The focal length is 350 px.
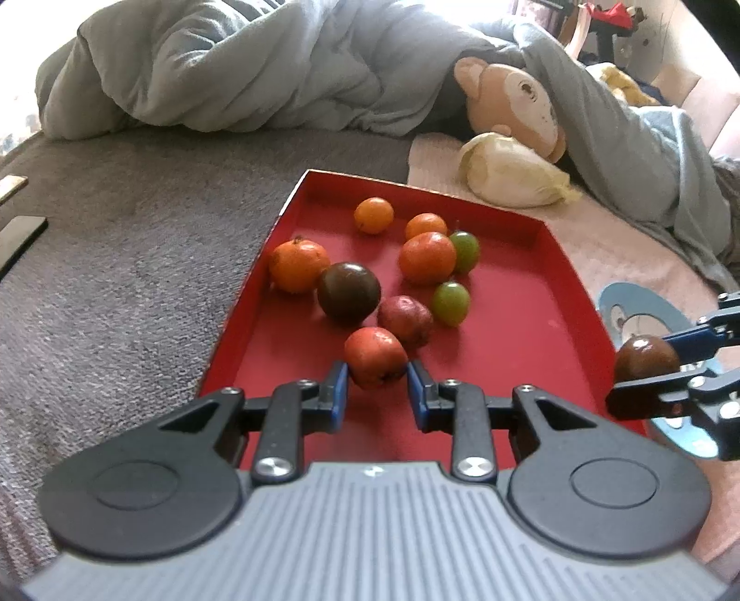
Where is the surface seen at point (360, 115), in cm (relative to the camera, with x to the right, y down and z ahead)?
(-2.2, -25.8, 47.6)

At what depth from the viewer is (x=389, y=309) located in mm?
193

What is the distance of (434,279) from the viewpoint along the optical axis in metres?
0.237

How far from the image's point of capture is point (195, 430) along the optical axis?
0.255 ft

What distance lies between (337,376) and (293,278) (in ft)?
0.298

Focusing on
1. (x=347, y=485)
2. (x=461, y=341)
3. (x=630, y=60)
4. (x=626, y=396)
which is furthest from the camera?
(x=630, y=60)

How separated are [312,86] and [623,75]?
1194mm

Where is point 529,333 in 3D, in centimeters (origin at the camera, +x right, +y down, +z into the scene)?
(11.4, 3.5, 23.5)

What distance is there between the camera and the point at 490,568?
35mm

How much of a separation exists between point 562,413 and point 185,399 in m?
0.167

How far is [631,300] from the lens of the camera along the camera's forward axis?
0.927 feet

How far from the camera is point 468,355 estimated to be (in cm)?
21.1

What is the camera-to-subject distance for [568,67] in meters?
0.447

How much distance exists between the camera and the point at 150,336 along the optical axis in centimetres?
17.2

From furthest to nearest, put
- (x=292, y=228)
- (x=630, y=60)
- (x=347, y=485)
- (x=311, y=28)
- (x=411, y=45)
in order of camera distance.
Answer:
(x=630, y=60)
(x=411, y=45)
(x=311, y=28)
(x=292, y=228)
(x=347, y=485)

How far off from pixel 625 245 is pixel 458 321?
1.213 ft

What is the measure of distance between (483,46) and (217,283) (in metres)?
0.531

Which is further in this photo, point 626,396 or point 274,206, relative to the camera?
point 274,206

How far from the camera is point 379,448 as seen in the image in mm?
156

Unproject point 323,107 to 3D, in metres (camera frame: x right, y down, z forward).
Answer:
(-0.076, -0.259, 0.449)

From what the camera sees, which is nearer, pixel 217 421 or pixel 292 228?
pixel 217 421

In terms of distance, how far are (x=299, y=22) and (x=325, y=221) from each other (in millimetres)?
293

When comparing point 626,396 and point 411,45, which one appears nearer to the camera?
point 626,396
